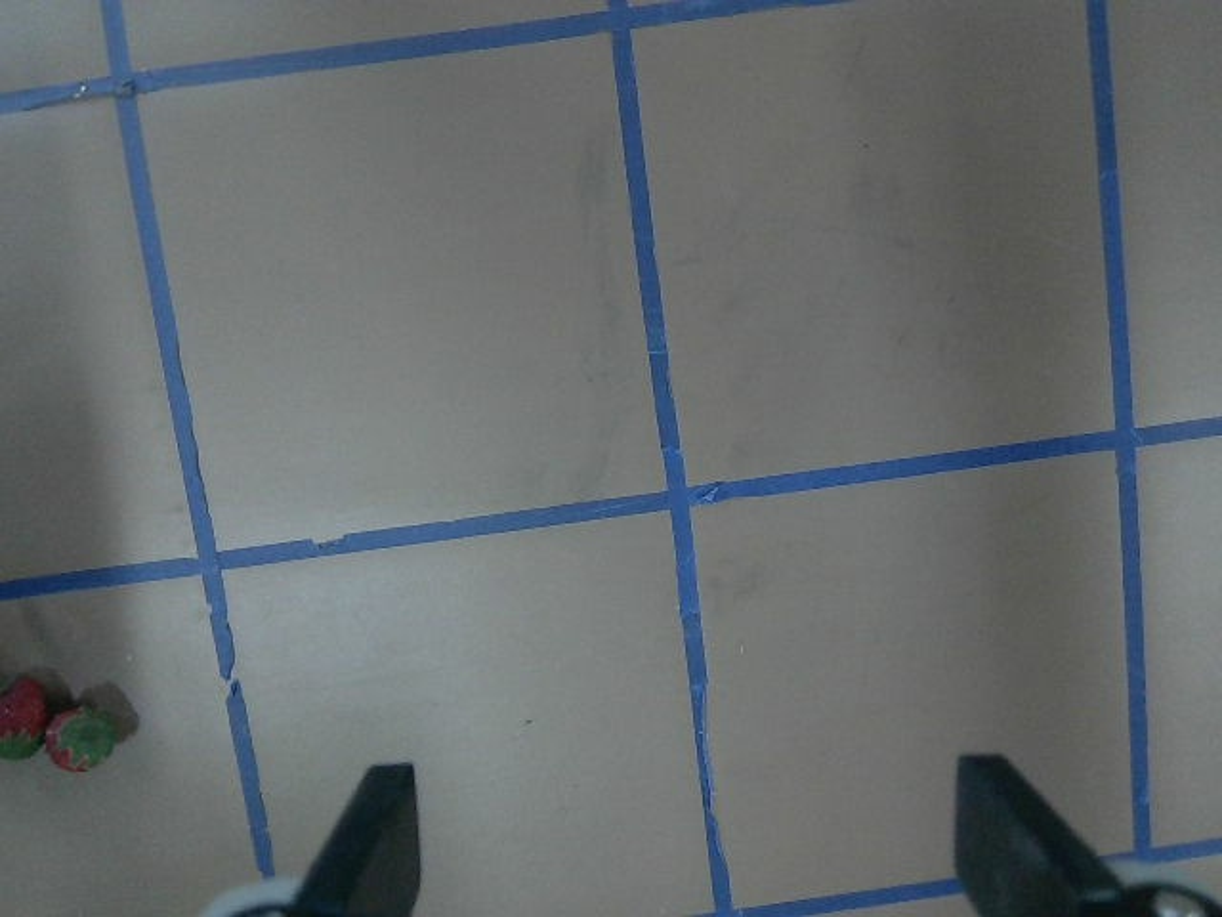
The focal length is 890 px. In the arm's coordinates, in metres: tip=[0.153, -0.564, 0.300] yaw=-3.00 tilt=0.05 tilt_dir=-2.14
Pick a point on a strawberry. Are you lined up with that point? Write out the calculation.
Strawberry: at (23, 705)
Going straight down, the gripper lands at: (623, 536)
Gap right in the image ≈ -0.304 m
Gap up in the image ≈ -0.077 m
Image right, in the arm's axes = (cos(yaw), sin(yaw)) = (cos(-3.00), sin(-3.00)) = (-0.990, -0.141)
Image up, in the arm's axes = (-sin(yaw), cos(yaw)) = (0.141, -0.990)
Move = gap right * image right + gap up * image up = -0.304 * (-0.990, -0.141) + (-0.077) * (0.141, -0.990) = (0.290, 0.119) m
Target = tip + move = (0.153, -0.564) + (0.290, 0.119) = (0.443, -0.445) m
Length of the move = sqrt(0.290^2 + 0.119^2) = 0.313 m
Lined up (within 0.02 m)? 0.313 >= 0.02, so no
